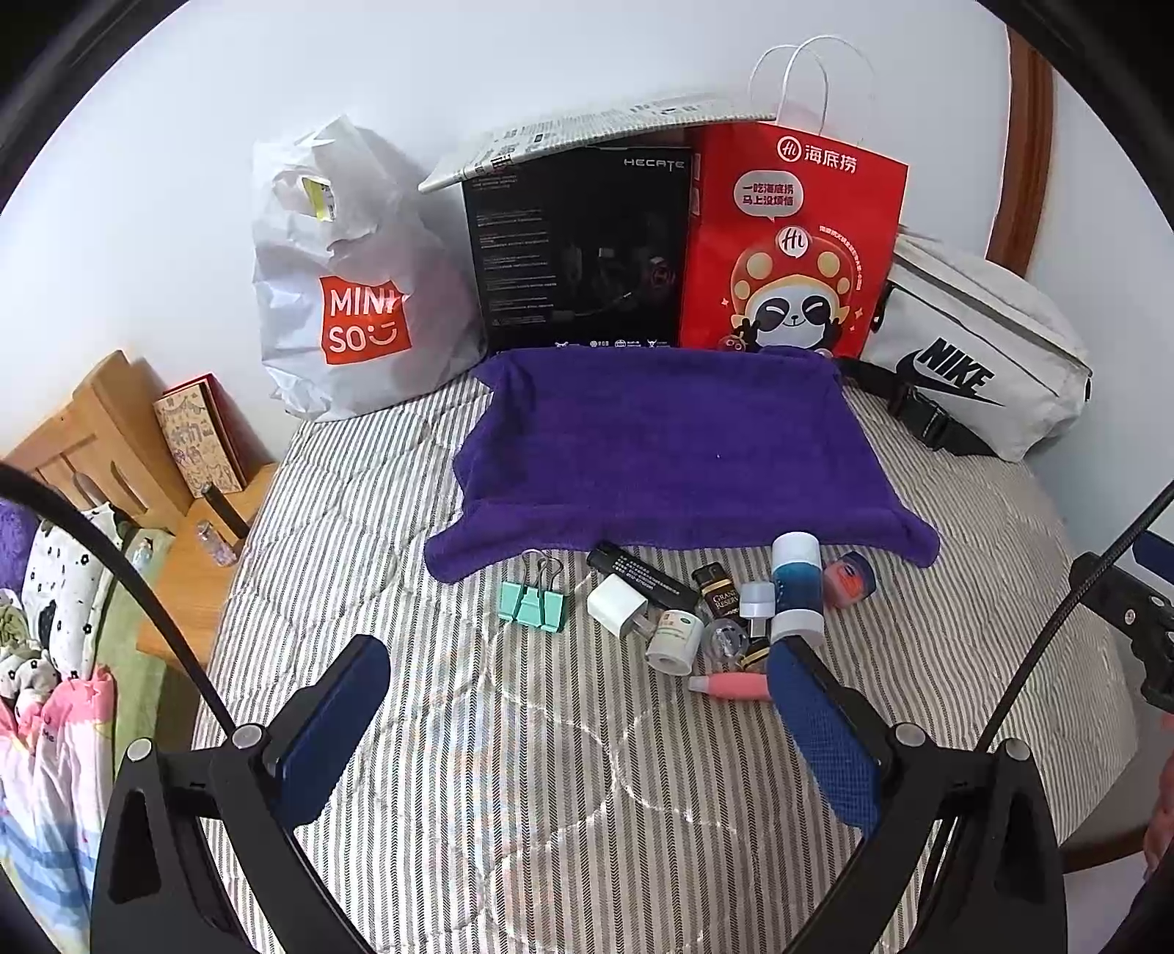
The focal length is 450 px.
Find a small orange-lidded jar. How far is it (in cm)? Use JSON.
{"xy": [847, 583], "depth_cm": 27.3}
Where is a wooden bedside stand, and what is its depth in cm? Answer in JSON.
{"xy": [199, 575], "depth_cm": 51.3}
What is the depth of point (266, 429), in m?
0.621
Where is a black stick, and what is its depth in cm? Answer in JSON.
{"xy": [643, 577], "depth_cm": 29.5}
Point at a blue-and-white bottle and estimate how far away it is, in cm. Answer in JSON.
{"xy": [797, 587], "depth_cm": 26.1}
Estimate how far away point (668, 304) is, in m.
0.427
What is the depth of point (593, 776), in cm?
22.4
